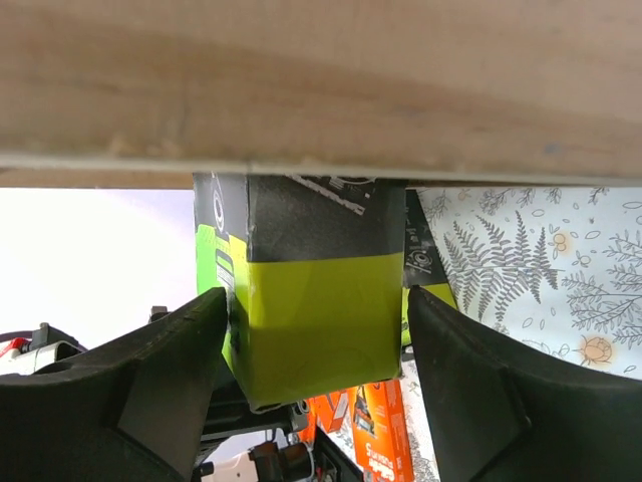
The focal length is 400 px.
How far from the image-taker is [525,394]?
6.5 cm

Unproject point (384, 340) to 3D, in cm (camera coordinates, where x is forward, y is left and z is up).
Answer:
(12.7, -2.0, -3.1)

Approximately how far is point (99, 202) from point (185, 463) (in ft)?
2.837

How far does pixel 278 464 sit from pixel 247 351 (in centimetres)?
67.0

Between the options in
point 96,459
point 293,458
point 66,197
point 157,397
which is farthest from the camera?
point 66,197

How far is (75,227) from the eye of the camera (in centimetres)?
81.9

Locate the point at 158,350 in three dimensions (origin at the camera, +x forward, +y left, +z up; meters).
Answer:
(0.088, 0.036, -0.024)

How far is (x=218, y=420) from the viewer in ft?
0.712

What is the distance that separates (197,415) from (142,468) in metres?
0.033

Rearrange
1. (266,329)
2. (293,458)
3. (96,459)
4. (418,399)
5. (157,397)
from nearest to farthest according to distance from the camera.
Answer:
(96,459)
(157,397)
(266,329)
(418,399)
(293,458)

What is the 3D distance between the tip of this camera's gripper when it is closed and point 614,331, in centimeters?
23.9

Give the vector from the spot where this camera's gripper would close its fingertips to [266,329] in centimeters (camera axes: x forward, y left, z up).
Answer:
(-3.2, 1.5, -0.6)

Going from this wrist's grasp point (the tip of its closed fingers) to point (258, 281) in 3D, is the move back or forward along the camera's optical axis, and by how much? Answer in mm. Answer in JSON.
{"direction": "back", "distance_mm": 34}

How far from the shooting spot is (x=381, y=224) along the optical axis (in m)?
0.125

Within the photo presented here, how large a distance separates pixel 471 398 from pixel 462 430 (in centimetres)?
1.1

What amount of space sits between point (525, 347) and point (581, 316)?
250mm

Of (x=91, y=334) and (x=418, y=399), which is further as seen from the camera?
(x=91, y=334)

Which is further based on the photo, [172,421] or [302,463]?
[302,463]

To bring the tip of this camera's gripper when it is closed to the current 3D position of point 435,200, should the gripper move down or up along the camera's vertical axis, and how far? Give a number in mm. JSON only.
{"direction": "up", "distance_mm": 67}

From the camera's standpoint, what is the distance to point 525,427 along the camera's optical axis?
65 mm

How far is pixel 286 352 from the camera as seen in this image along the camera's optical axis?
120 millimetres

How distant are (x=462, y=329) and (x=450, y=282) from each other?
0.322m

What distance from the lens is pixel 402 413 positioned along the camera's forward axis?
0.484 m

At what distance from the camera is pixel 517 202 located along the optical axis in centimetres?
33.2

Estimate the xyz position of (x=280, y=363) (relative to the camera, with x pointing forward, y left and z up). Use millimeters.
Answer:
(122, 13, -36)

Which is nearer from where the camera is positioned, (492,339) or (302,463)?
(492,339)

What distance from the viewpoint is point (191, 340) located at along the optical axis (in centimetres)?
10.8
